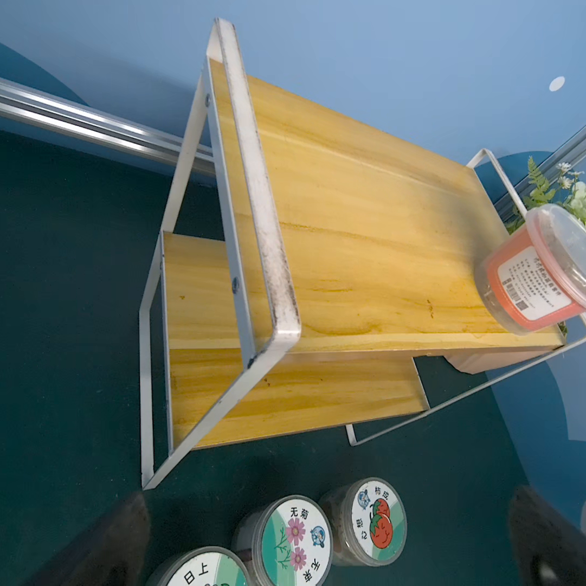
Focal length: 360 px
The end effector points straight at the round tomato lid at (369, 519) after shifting 44 mm to the right and 313 mm down.
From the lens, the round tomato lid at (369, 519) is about 406 mm away.
